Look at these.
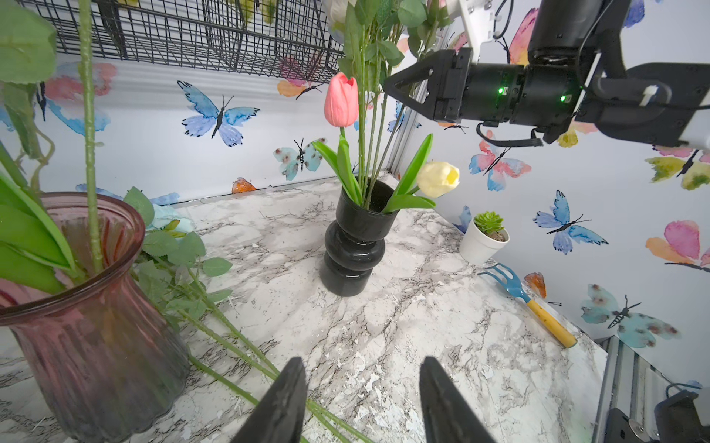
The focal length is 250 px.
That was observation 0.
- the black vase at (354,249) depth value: 0.392 m
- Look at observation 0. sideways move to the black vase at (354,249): left: 0.007 m
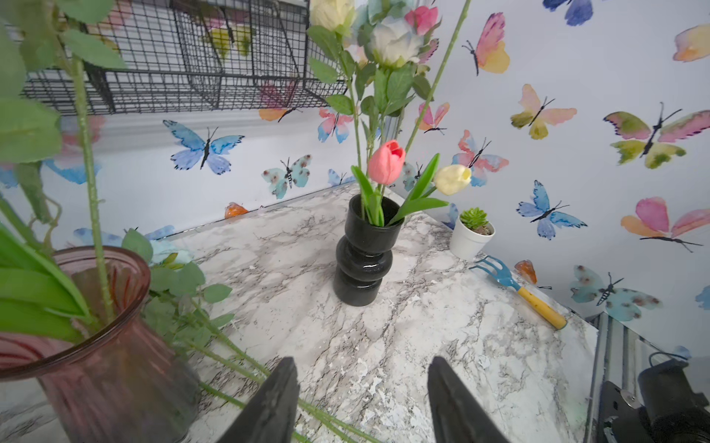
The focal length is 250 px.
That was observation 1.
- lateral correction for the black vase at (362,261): right: 0.008 m
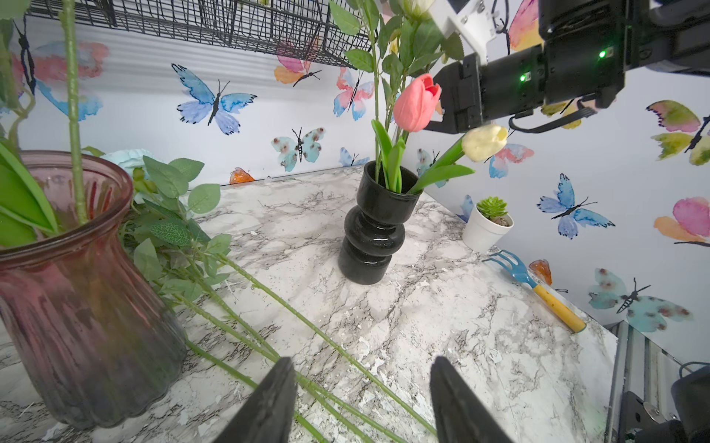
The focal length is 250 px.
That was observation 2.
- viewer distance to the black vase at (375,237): 0.381 m
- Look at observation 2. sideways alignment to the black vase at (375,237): right: 0.026 m
